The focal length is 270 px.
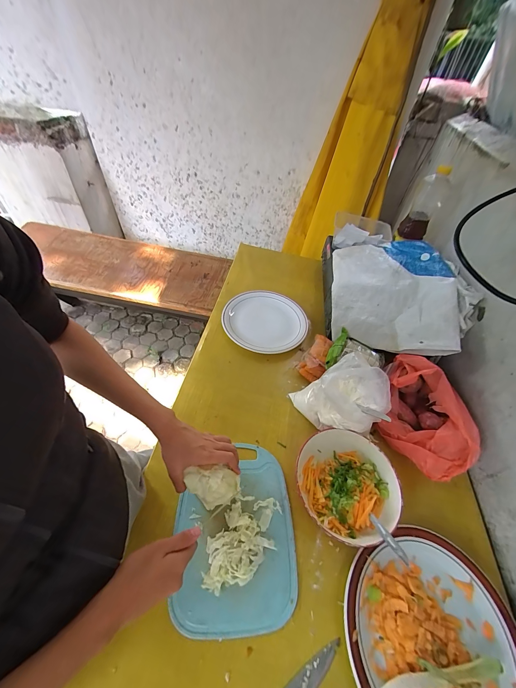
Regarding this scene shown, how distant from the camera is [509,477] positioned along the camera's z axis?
461mm

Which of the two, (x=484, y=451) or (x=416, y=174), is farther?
(x=416, y=174)

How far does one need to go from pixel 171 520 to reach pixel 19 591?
8.86 inches

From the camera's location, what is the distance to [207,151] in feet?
3.759

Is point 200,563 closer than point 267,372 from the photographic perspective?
Yes

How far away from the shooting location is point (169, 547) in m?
0.323

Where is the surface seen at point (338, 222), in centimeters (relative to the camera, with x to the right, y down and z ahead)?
(28.0, -42.3, 94.2)

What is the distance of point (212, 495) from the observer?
393 mm

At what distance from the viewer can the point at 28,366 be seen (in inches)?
7.83

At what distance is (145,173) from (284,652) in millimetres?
1601

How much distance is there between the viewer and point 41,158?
1.183 m

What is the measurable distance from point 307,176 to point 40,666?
1374 mm

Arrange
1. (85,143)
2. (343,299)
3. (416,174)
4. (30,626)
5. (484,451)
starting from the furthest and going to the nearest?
(85,143)
(416,174)
(343,299)
(484,451)
(30,626)

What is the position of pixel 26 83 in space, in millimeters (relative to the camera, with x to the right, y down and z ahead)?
(-928, -1042, 1085)

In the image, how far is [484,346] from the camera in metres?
0.553

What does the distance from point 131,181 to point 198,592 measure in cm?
154.5

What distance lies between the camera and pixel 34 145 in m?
1.148

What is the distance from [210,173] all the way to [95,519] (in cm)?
130.8

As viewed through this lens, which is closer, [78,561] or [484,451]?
[78,561]

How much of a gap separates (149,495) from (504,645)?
547 mm

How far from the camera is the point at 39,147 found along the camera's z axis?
1.149m

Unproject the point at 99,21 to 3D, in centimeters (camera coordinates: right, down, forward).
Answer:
(-54.7, -111.4, 93.6)

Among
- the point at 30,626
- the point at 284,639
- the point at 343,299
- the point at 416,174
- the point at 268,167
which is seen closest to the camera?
the point at 30,626
